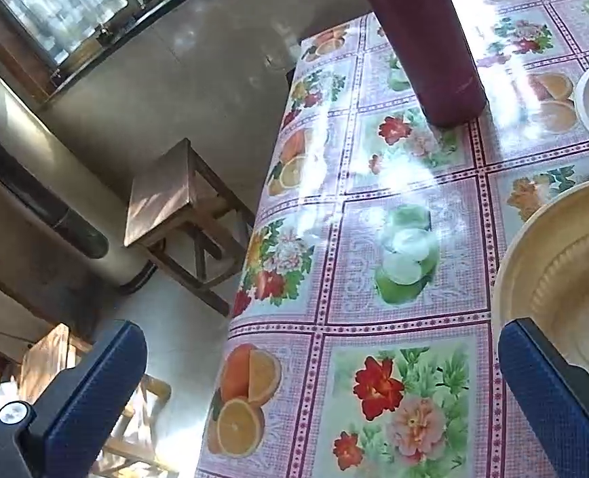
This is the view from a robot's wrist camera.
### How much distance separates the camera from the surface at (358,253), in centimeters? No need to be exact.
The camera is 32 centimeters from the surface at (358,253).

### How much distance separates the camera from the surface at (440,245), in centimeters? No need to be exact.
The camera is 28 centimeters from the surface at (440,245).

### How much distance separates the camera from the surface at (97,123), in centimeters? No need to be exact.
The camera is 164 centimeters from the surface at (97,123).

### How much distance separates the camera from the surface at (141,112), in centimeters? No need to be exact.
The camera is 157 centimeters from the surface at (141,112).

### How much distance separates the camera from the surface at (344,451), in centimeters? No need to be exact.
The camera is 24 centimeters from the surface at (344,451).

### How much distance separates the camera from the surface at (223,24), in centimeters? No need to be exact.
The camera is 122 centimeters from the surface at (223,24).

